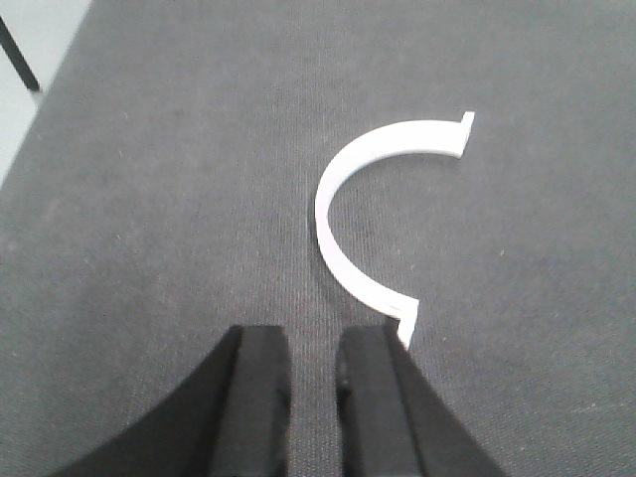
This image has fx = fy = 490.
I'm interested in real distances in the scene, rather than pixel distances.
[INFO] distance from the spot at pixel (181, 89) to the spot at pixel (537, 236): 31.9 centimetres.
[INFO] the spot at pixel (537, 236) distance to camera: 34.4 centimetres.
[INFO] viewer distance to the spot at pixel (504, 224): 35.0 centimetres.
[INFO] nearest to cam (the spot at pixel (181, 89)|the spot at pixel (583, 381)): The spot at pixel (583, 381).
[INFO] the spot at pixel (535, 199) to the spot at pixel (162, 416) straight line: 34.6 centimetres.
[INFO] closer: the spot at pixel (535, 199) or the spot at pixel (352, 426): The spot at pixel (352, 426).
